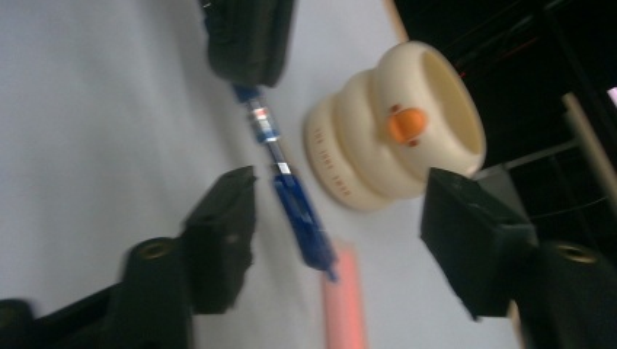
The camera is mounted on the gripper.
Q: Estimate how far from the lens the spot at pixel column 517, row 274 is. A rough figure will do.
A: 7 cm
Q: How far from the camera would you say the spot at pixel column 495, row 279 is? A rough figure will do.
A: 7 cm
Q: Work out which of the spot at pixel column 162, row 163 and the spot at pixel column 547, row 195 is closer to the camera.
A: the spot at pixel column 162, row 163
Q: Need the camera-distance difference: the spot at pixel column 386, row 99 minus the spot at pixel column 144, row 165. A rough figure will do.
A: 3 cm
Q: I need the actual distance from the spot at pixel column 495, row 95 to the spot at pixel column 495, row 279, not the on-screen one. A rough figure will do.
A: 192 cm
Q: Say the depth of the spot at pixel column 495, row 95. A rough figure will do.
A: 167 cm
Q: dist the spot at pixel column 144, row 165 to the spot at pixel column 162, row 163? A rough figure will do.
A: 1 cm
